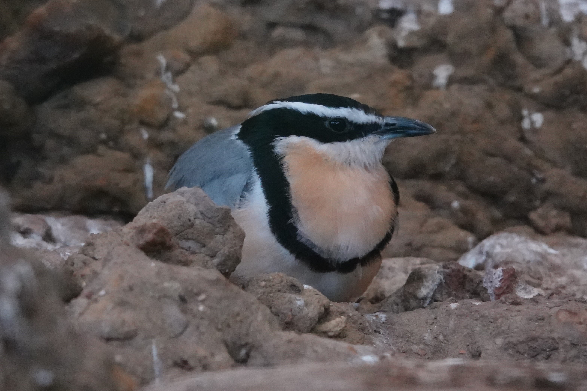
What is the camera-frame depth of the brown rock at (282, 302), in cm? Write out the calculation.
Opposite edges: (256, 276), (317, 323)
Real size across the line of sight ≈ 2.6 cm
Size in pixels = √((317 - 256)² + (323 - 276)²) = 77 px
Focal length ≈ 6000 px
Depth = focal length · real size / size in pixels = 6000 · 2.6 / 77 = 202.6 cm
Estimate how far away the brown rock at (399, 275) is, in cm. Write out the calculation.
Opposite edges: (365, 299), (424, 257)
Real size across the line of sight ≈ 2.5 cm
Size in pixels = √((424 - 365)² + (299 - 257)²) = 72 px
Depth = focal length · real size / size in pixels = 6000 · 2.5 / 72 = 208.3 cm
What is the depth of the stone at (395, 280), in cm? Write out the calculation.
Opposite edges: (360, 298), (418, 257)
Real size across the line of sight ≈ 2.5 cm
Size in pixels = √((418 - 360)² + (298 - 257)²) = 71 px
Depth = focal length · real size / size in pixels = 6000 · 2.5 / 71 = 211.3 cm
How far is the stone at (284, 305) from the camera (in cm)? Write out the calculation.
Opposite edges: (253, 277), (313, 327)
Real size across the line of sight ≈ 2.6 cm
Size in pixels = √((313 - 253)² + (327 - 277)²) = 78 px
Depth = focal length · real size / size in pixels = 6000 · 2.6 / 78 = 200.0 cm
